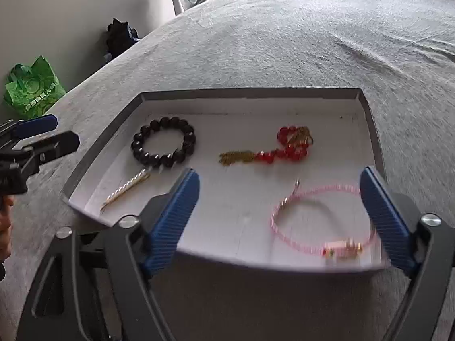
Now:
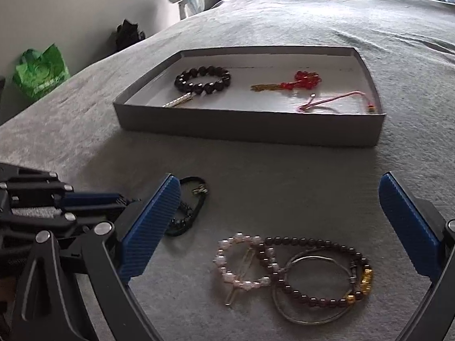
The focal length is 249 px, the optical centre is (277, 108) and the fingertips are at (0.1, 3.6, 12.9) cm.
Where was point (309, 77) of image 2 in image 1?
[295, 144]
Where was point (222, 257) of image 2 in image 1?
out of view
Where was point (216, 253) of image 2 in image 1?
out of view
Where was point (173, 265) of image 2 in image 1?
out of view
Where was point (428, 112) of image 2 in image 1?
[453, 205]
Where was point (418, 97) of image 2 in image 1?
[443, 173]
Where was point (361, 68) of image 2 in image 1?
[367, 126]
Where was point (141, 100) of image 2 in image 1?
[94, 177]
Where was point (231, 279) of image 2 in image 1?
out of view
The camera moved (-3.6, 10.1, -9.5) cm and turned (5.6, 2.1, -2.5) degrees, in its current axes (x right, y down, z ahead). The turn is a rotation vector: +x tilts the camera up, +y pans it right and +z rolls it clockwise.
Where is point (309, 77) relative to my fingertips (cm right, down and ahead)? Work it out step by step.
Same point in image 1: (295, 144)
Lens distortion: small
With the camera's turn undone = (295, 144) rotated by (-5.6, -2.1, 2.5) degrees = (284, 170)
Disparity in y = 170 - 77 = 93 px
Pixels from centre = 170 - 108 = 62 px
Depth = (focal length × move down - pixels from centre × move ahead) / disparity = (249 × 10.1 - 62 × (-9.5)) / 93 = (2514.9 - (-589)) / 93 = 3103.9 / 93 = 33.4 cm
Right of the camera = (x - centre x) × depth / focal length = (309 - 277) × 33.4 / 249 = 4.3 cm
Down from the camera = (y - centre y) × depth / focal length = (77 - 108) × 33.4 / 249 = -4.2 cm
From the fingertips = (right, down, depth) - fingertips = (4.3, -4.2, 33.4) - (0.1, 3.6, 12.9) = (4.2, -7.8, 20.5) cm
Would closing now pinch that exact spot? no
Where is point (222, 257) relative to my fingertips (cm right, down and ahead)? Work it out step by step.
Same point in image 1: out of view, so can't triangulate
Depth by eye ≈ 12.4 cm
Right of the camera ≈ -3.2 cm
Down from the camera ≈ 8.7 cm
From the fingertips = (right, down, depth) - fingertips = (-3.2, 8.7, 12.4) - (0.1, 3.6, 12.9) = (-3.3, 5.1, -0.5) cm
Would closing now pinch that exact spot? no
